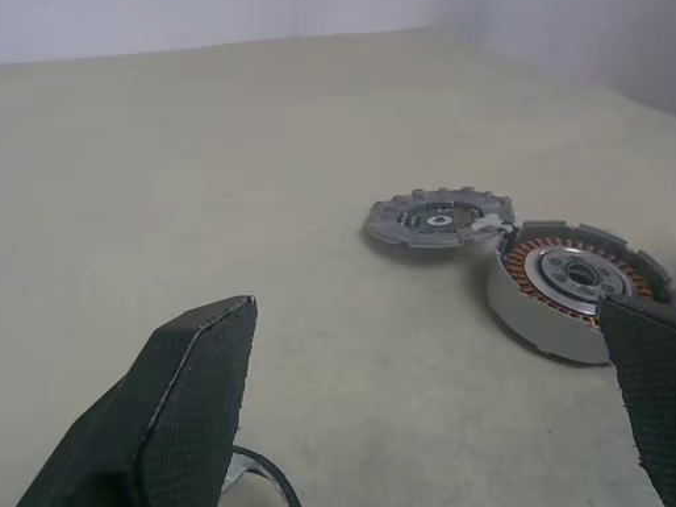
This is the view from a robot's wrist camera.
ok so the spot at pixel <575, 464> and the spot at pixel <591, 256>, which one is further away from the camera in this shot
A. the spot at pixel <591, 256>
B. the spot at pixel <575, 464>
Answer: A
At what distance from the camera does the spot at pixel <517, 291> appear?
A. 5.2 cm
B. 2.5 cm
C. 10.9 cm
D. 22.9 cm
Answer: D
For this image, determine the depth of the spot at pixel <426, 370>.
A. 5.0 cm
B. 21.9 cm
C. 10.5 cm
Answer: B
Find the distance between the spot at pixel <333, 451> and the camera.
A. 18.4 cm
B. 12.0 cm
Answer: A
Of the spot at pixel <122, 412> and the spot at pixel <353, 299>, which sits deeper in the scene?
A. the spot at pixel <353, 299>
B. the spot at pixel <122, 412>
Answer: A
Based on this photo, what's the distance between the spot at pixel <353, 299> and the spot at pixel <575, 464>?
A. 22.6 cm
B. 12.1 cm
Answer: B
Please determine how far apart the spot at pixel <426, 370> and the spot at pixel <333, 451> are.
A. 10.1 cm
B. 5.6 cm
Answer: B
